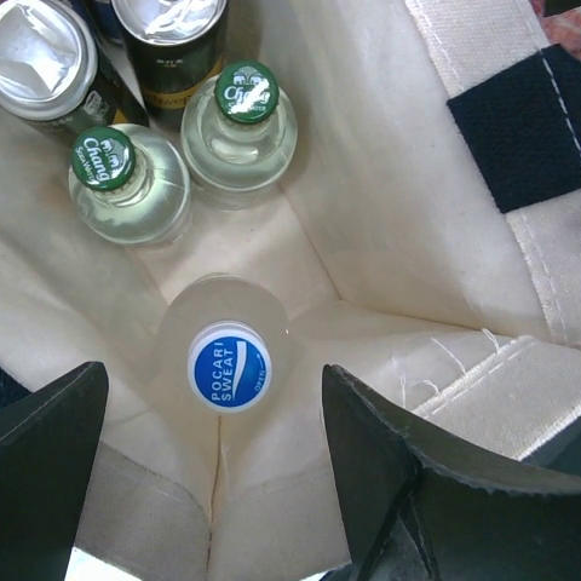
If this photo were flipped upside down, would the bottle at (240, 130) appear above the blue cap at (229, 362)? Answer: No.
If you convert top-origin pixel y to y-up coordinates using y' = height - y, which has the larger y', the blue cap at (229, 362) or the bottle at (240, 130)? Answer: The bottle.
